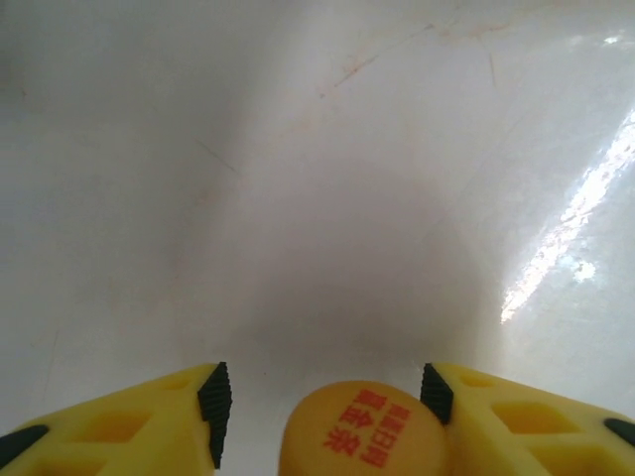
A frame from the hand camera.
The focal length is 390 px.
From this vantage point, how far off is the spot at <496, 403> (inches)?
Close to 2.8 inches.

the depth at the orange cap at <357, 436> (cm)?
Estimated at 6.2 centimeters.

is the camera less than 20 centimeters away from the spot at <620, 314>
Yes

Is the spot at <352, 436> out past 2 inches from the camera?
Yes

